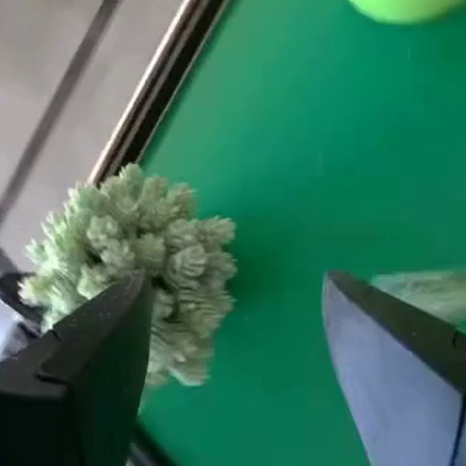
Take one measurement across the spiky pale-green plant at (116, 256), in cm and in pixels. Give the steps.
Actual size ≈ 12.8 cm
Edges: (48, 219), (224, 315)
Apparent size = sqrt((224 - 48)^2 + (315 - 219)^2) = 200 px
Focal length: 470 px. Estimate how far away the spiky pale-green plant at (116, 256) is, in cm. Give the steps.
Distance from the camera = focal length * actual size / apparent size = 470 * 12.8 / 200 = 30.1 cm
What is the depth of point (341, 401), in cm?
32.7
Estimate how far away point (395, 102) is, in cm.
33.0
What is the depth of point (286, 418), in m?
0.345
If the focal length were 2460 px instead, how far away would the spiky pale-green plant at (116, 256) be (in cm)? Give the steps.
Distance from the camera = focal length * actual size / apparent size = 2460 * 12.8 / 200 = 157.4 cm
